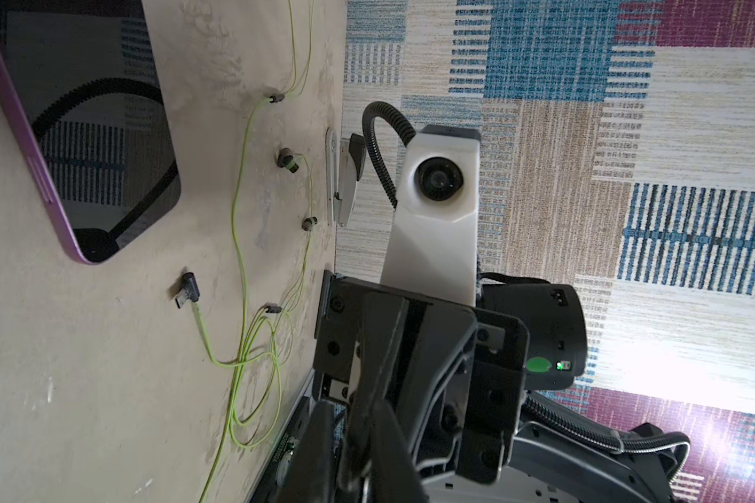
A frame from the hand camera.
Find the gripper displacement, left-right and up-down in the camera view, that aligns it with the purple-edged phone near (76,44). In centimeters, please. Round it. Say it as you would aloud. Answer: Left eleven centimetres and up eight centimetres
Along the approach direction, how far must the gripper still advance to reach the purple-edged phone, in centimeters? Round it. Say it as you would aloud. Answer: Nine centimetres
